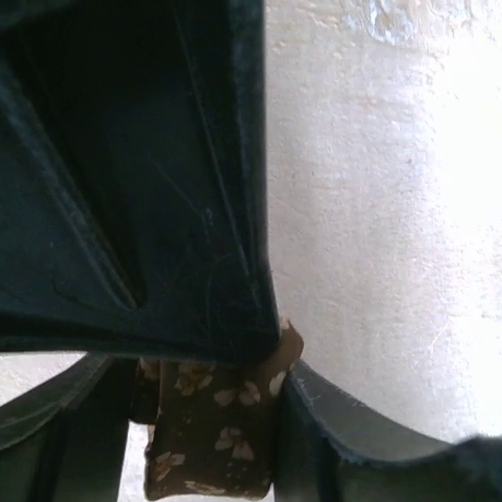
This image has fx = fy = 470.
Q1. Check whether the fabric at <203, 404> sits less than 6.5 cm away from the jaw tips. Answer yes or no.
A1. Yes

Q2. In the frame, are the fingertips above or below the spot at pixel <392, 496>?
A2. Above

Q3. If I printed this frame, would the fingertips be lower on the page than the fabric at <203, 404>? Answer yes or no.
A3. No

